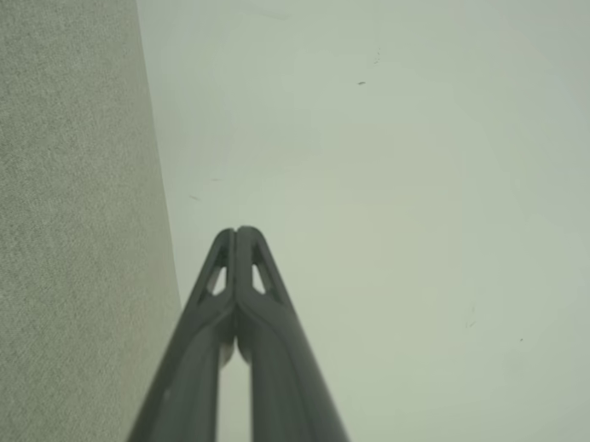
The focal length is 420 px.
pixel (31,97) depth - 19.8 centimetres.
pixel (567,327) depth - 66.5 centimetres.
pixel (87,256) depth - 26.2 centimetres.
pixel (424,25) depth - 47.8 centimetres.
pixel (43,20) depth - 21.2 centimetres.
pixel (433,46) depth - 48.6 centimetres.
